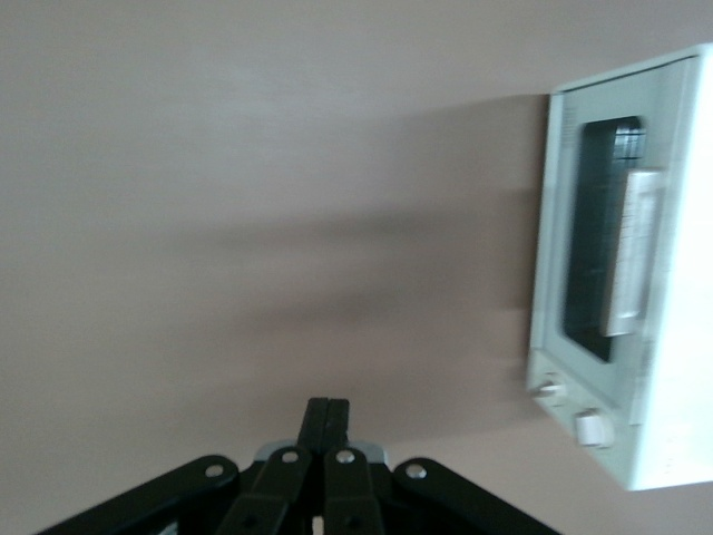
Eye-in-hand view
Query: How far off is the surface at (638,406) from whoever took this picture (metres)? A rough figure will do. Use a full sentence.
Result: The surface at (638,406) has a depth from the camera of 0.36 m.
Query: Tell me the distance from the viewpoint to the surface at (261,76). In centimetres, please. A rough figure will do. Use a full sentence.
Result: Measured from the camera, the surface at (261,76) is 44 cm away.
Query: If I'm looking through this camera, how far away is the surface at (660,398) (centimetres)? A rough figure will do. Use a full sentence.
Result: Measured from the camera, the surface at (660,398) is 35 cm away.
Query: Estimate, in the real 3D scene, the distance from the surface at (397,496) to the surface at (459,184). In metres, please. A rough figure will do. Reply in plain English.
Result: Straight-line distance, the surface at (397,496) to the surface at (459,184): 0.43 m.
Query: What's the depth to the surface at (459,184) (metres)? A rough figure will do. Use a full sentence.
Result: Measured from the camera, the surface at (459,184) is 0.49 m away.
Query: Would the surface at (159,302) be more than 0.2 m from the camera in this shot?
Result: yes
